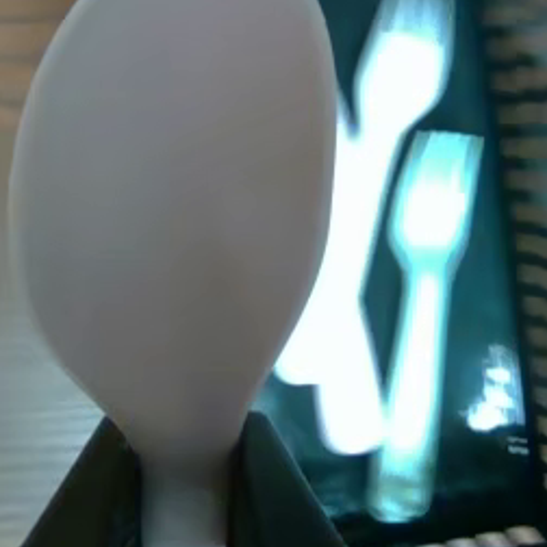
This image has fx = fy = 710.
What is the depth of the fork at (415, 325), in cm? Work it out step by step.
Real span ≈ 16.2 cm
Edges: (388, 519), (443, 132)
Span in pixels = √((443 - 388)² + (519 - 132)²) = 391 px
Depth = focal length × real span / span in pixels = 710 × 16.2 / 391 = 29.4 cm
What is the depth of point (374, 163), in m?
0.277
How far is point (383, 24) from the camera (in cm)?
27.4
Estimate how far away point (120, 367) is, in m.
0.080
